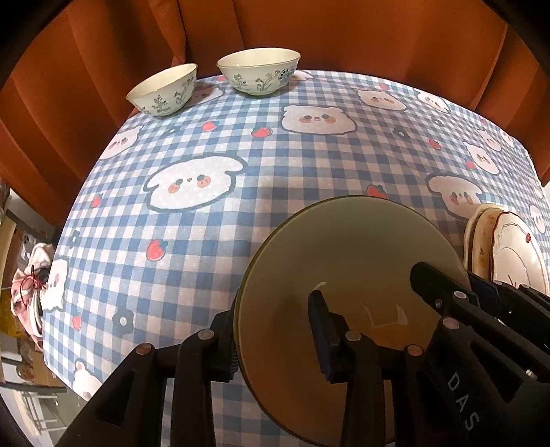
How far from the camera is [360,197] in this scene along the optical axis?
0.106m

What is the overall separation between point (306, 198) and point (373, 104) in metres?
0.246

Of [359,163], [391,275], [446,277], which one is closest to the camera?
[446,277]

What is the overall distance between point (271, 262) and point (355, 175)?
0.513ft

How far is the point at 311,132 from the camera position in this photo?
235 millimetres

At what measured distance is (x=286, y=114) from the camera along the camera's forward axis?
25.5cm

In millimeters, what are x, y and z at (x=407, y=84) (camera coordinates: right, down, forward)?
(304, -363, 322)

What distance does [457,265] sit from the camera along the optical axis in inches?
3.41

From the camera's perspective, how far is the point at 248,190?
198 millimetres

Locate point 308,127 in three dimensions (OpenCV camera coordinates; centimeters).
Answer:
(3.9, -14.3, 24.0)

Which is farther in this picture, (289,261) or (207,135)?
(207,135)

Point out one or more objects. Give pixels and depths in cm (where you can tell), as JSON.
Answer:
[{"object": "rust-orange curtain", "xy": [343, 34]}, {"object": "larger-looking bowl", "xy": [260, 70], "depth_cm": 21.0}, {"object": "tablecloth", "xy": [240, 144], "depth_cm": 23.0}]

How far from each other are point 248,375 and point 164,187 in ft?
0.692

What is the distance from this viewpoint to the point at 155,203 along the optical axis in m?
0.198

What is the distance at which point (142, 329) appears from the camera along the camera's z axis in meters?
0.144

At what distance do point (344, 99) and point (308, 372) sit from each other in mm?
363

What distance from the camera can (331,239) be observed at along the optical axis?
0.373ft

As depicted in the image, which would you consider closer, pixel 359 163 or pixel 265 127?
pixel 359 163
